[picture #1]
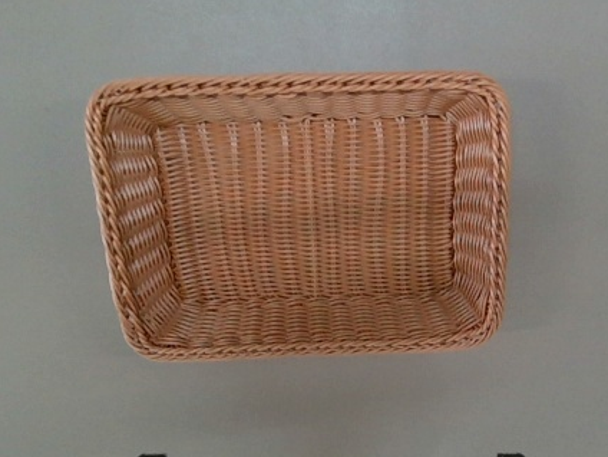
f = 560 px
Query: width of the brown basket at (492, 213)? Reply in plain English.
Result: Maybe 0.240 metres.
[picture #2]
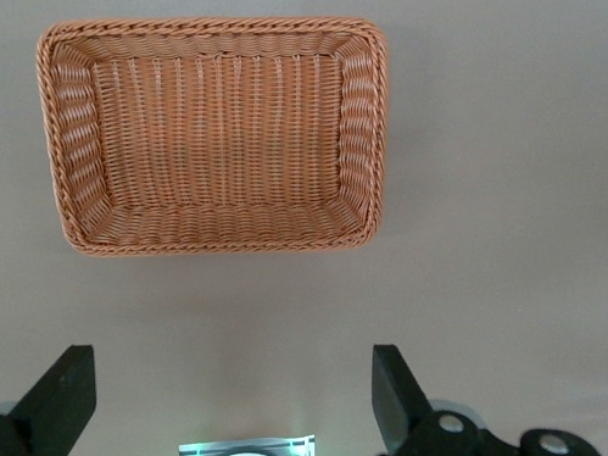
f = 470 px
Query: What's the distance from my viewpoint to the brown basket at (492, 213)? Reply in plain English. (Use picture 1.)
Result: It's about 0.482 metres away.
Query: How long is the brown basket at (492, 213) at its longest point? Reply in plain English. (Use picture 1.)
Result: Probably 0.342 metres.
